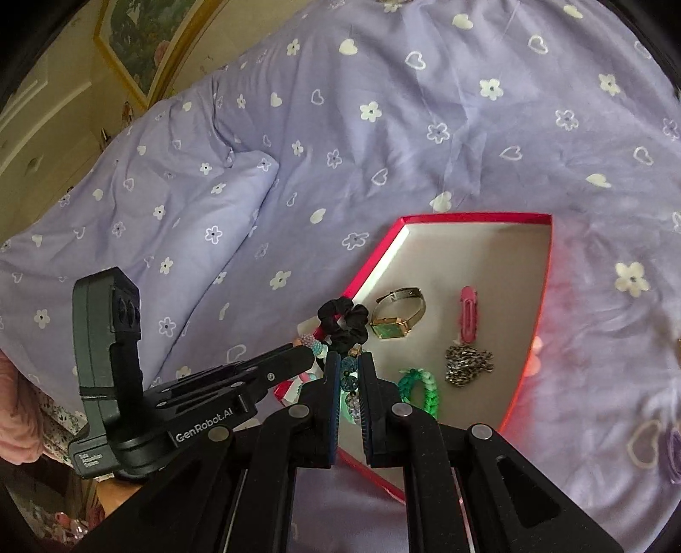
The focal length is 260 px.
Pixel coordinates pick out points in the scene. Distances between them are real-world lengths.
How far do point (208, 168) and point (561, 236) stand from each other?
939mm

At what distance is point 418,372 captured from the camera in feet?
0.677

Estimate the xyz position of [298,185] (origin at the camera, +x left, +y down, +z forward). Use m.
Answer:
(0.117, -0.262, 0.601)

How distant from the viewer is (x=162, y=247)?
0.558 metres

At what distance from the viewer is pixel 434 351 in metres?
0.222

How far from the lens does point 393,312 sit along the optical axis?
0.283 m

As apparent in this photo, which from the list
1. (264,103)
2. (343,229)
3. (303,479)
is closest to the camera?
(303,479)

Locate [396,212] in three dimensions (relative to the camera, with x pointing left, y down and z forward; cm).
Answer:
(-7.9, -12.4, 39.1)

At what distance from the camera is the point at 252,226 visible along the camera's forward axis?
65.7 centimetres

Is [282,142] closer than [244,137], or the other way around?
[282,142]

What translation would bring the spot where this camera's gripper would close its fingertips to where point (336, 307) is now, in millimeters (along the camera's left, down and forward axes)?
(12, -19, 153)

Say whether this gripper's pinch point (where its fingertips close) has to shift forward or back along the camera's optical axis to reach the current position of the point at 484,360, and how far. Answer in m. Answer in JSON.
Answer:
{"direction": "forward", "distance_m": 0.054}

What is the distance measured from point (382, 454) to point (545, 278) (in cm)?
19.3

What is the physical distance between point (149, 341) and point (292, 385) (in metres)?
0.424

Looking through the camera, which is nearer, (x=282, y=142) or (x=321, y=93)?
(x=321, y=93)

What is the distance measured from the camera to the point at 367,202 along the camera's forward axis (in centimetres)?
44.3

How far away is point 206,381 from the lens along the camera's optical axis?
0.562 feet

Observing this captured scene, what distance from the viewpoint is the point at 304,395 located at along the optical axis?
0.091m

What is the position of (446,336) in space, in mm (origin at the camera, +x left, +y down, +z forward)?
(-92, 41, 226)

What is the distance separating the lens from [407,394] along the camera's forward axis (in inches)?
7.88

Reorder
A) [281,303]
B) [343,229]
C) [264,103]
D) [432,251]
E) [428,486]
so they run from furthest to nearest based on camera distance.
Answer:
[264,103] > [343,229] > [281,303] > [432,251] > [428,486]

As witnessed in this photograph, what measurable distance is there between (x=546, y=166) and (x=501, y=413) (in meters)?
0.323

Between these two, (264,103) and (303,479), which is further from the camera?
(264,103)

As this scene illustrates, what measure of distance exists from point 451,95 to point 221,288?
60.9 cm

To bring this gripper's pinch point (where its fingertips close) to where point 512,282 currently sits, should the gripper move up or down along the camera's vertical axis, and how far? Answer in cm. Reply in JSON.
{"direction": "up", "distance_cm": 4.6}

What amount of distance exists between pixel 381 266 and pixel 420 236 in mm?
69

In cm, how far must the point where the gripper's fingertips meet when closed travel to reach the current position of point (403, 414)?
5.7
